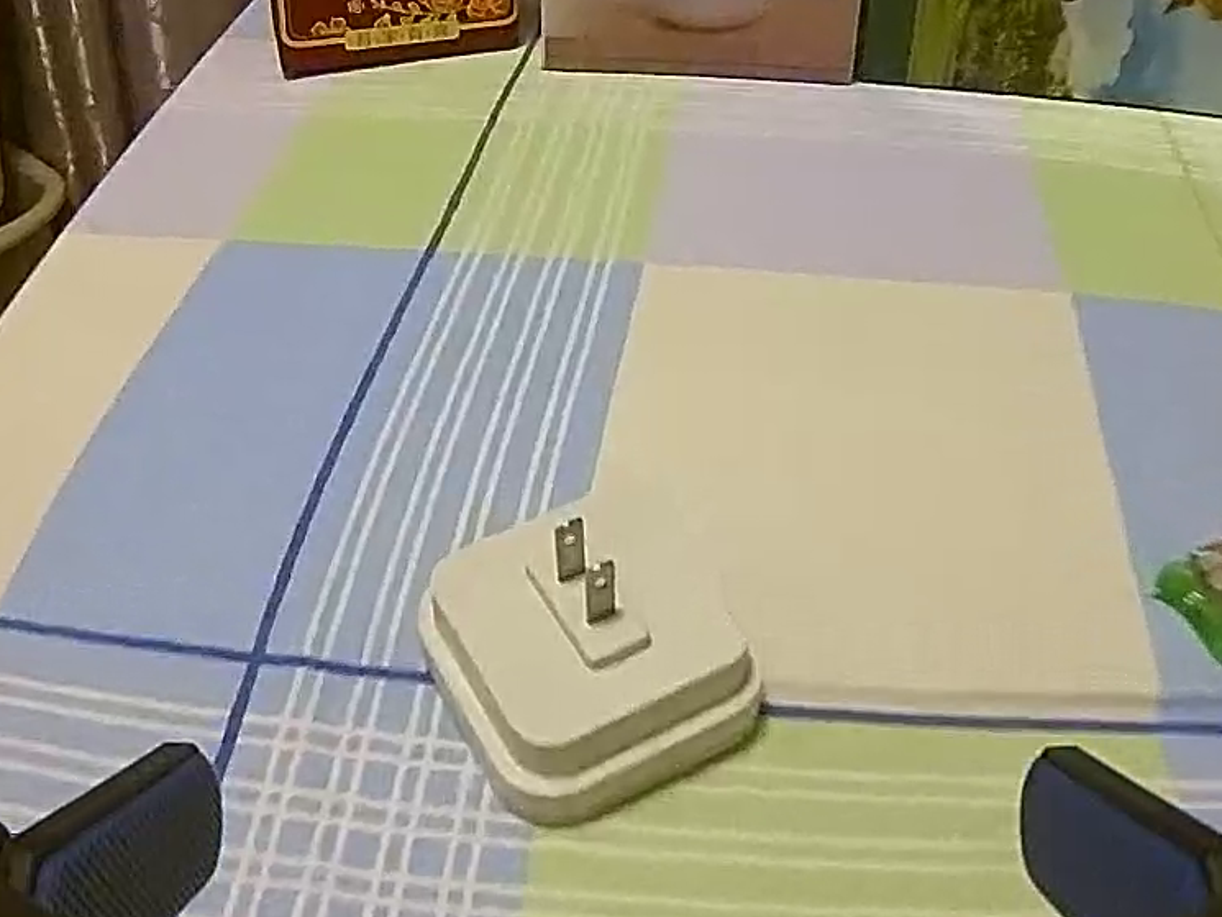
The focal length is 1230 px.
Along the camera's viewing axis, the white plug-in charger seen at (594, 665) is 25.2 cm out.
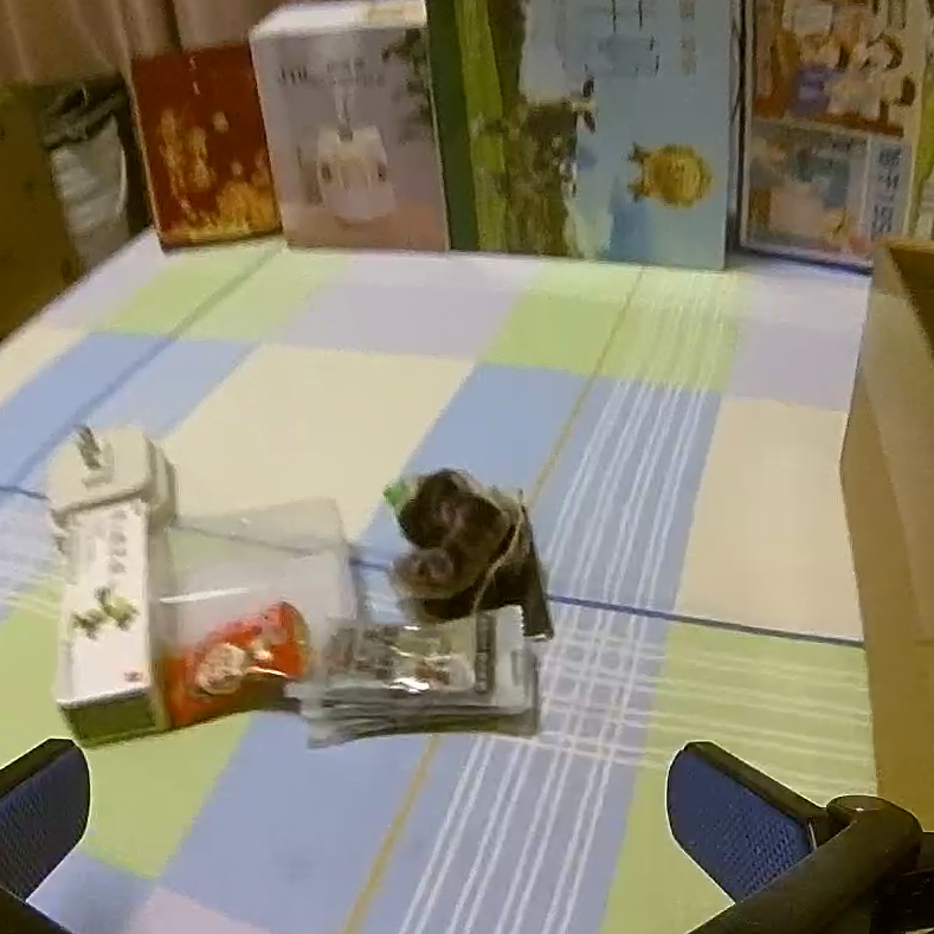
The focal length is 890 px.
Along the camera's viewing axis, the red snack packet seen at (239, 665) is 34.1 cm out.
